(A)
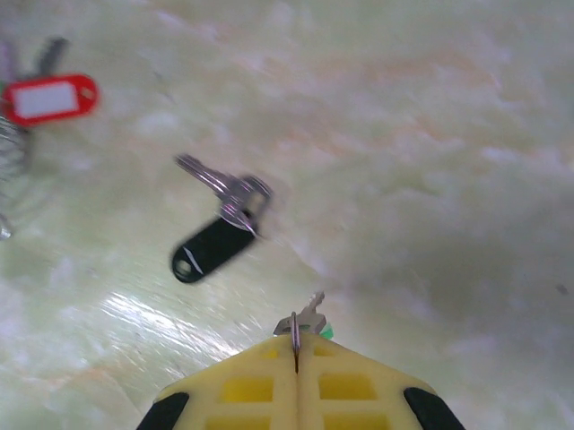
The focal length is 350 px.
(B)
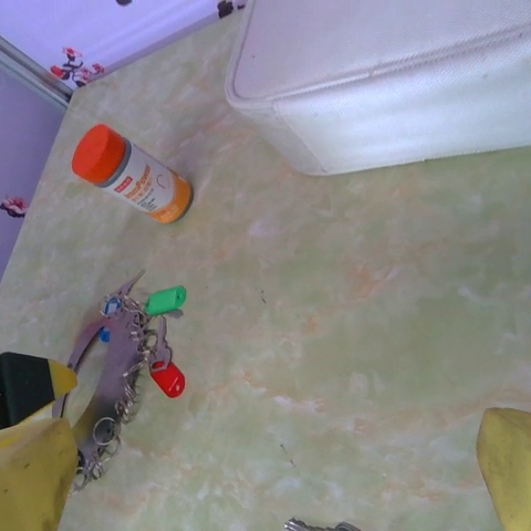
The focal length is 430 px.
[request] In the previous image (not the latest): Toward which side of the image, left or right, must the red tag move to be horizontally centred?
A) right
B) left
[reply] A
